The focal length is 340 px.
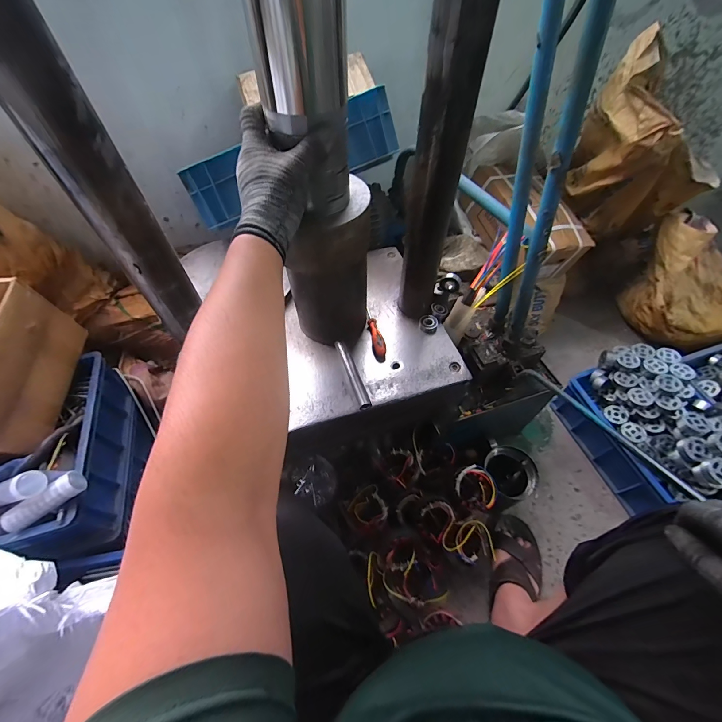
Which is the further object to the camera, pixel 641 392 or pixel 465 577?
pixel 641 392

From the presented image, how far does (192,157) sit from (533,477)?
1.156 m

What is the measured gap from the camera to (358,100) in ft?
2.093

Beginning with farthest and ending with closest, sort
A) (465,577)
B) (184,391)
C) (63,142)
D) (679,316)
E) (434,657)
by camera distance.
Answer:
(679,316)
(465,577)
(434,657)
(63,142)
(184,391)

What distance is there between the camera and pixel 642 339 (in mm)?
1199

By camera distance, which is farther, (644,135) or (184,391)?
(644,135)

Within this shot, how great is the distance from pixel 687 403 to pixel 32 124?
1261 millimetres

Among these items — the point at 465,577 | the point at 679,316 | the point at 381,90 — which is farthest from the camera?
the point at 679,316

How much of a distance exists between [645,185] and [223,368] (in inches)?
47.51

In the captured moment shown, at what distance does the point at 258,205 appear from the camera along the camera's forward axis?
1.111 feet

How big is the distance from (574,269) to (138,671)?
4.933 ft

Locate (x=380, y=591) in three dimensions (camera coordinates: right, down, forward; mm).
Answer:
(42, 509, 742)

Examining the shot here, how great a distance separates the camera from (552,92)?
453mm

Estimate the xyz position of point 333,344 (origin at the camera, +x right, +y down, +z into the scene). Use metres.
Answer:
(-0.050, -0.029, 0.612)

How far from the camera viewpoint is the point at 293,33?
29.8 centimetres

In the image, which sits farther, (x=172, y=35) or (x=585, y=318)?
(x=585, y=318)

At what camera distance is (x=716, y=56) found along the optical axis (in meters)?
1.165

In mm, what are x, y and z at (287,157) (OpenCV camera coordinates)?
(-74, -204, 337)

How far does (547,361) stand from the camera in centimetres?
118.0

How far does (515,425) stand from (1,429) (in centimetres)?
116.6

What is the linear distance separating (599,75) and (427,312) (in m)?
1.078

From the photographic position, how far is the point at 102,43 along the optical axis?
2.198ft

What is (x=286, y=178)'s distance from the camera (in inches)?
13.12
